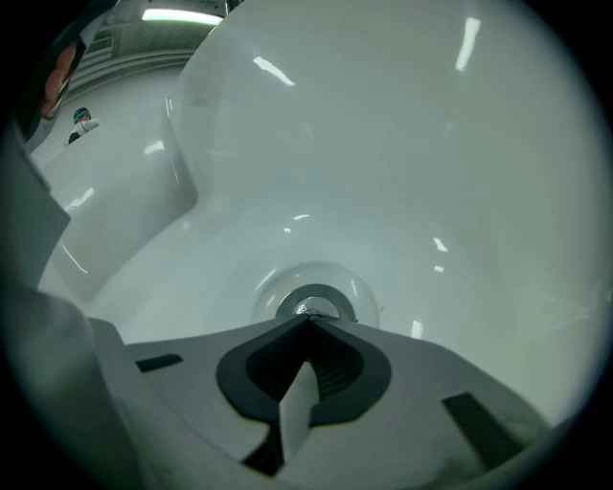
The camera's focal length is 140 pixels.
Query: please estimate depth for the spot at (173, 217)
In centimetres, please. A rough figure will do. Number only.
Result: 36
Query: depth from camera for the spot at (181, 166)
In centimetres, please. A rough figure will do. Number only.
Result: 37
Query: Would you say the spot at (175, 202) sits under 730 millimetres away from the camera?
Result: yes
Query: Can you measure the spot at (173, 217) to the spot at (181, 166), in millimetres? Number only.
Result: 190
